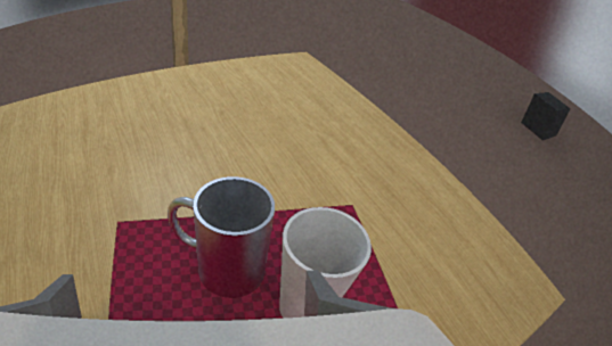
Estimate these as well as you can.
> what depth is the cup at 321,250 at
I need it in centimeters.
35.8 centimeters.
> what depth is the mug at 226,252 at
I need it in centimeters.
31.7 centimeters.
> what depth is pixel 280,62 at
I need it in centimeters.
84.9 centimeters.
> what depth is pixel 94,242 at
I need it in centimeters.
38.4 centimeters.
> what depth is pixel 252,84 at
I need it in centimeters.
73.8 centimeters.
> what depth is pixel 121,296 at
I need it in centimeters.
34.0 centimeters.
